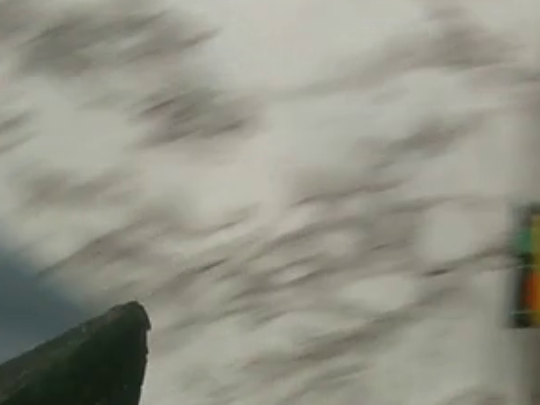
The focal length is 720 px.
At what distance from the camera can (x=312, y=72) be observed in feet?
1.385

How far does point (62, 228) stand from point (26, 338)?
50mm

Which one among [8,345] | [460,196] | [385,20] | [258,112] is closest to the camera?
[8,345]

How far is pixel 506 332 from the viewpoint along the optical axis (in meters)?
0.538

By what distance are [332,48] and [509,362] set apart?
28.8 centimetres

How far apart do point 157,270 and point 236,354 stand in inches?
2.63

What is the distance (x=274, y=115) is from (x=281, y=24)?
0.051 meters

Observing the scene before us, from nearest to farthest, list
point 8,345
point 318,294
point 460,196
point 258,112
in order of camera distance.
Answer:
1. point 8,345
2. point 258,112
3. point 318,294
4. point 460,196

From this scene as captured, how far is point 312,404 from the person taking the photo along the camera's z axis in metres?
0.426

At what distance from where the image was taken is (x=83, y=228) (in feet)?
1.132

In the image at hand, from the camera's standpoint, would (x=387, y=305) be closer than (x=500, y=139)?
Yes

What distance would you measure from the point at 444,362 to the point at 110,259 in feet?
0.848

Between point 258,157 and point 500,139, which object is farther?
point 500,139

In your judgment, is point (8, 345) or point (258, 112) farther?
point (258, 112)

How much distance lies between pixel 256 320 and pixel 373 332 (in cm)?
9.2

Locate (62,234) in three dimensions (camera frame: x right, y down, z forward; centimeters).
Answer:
(-9.1, 1.5, 34.0)

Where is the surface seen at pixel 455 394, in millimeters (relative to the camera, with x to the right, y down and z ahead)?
(134, 140, 503)

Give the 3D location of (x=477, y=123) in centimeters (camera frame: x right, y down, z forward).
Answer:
(15.2, -5.9, 51.2)

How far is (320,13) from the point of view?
16.70 inches

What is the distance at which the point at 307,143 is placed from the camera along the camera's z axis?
420 mm

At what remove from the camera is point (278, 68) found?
40.7 centimetres

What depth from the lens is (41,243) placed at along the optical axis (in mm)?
335

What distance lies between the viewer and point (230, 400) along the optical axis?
0.392 meters
